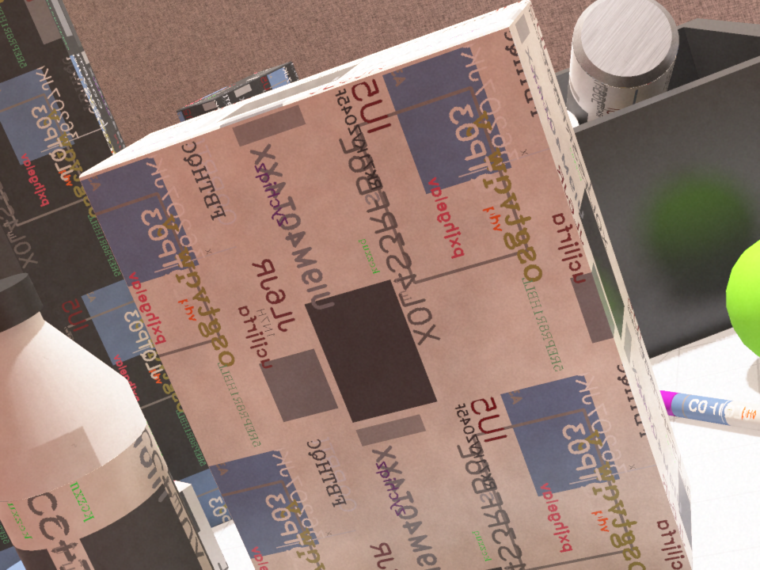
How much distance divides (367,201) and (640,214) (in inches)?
8.89

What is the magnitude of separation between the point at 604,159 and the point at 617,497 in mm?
209

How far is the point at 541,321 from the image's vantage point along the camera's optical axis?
39.0 centimetres

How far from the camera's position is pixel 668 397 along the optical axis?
0.521 metres

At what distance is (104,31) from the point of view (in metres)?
4.887

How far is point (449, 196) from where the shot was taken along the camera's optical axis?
1.252 feet

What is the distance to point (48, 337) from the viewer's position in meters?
0.428

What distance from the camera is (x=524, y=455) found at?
40.8cm

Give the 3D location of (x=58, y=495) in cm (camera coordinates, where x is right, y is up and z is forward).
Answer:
(-11.2, -7.3, 41.6)

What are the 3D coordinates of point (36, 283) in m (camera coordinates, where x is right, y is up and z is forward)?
(-0.160, 0.001, 0.555)

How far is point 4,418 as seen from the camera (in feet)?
1.362

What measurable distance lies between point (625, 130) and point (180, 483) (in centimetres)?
26.3

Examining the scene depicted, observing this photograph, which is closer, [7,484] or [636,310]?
[7,484]

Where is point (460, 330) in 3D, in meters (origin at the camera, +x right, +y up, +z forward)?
(0.027, -0.015, 0.397)

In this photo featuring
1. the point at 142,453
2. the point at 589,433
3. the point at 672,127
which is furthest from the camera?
the point at 672,127

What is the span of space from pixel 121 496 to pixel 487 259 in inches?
6.16

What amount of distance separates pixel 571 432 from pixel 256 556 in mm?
131

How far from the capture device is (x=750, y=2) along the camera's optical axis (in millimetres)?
3080

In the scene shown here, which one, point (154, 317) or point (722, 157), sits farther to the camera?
point (722, 157)

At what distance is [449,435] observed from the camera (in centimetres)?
41.2

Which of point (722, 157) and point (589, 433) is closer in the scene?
point (589, 433)

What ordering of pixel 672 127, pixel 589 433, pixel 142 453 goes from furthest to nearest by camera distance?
pixel 672 127 → pixel 142 453 → pixel 589 433

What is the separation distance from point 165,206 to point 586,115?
1.027ft
